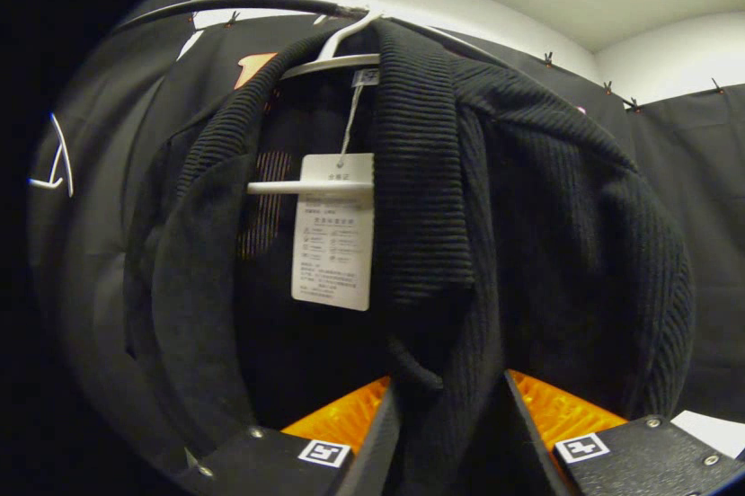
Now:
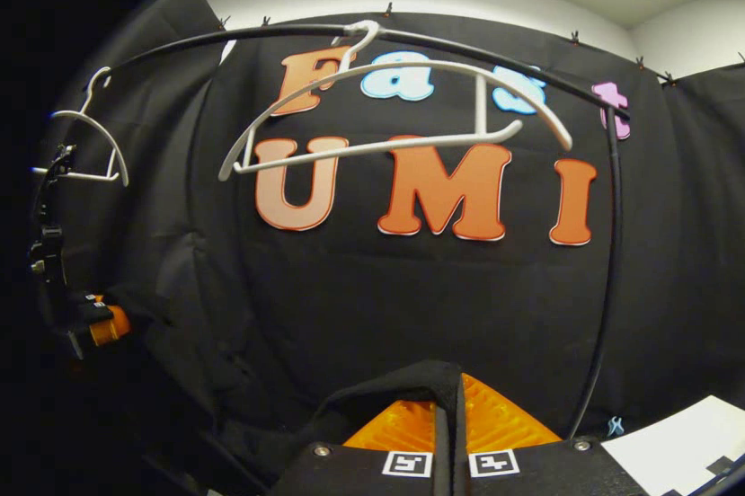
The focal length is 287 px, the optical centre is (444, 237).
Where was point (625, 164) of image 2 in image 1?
hidden
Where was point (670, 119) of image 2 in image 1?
[634, 145]
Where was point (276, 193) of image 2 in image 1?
hidden
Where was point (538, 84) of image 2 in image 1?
hidden
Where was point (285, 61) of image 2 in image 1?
[242, 61]
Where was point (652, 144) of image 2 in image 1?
hidden
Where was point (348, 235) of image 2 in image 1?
hidden
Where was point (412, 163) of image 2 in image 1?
hidden
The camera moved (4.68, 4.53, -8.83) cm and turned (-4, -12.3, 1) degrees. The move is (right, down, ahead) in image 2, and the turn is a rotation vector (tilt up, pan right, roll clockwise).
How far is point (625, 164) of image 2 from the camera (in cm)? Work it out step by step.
In image 1: hidden, so can't triangulate
Estimated depth ≈ 90.2 cm
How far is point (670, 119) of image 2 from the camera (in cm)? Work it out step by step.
In image 1: (634, 145)
Lens distortion: too large to triangulate
Estimated depth ≈ 89.9 cm
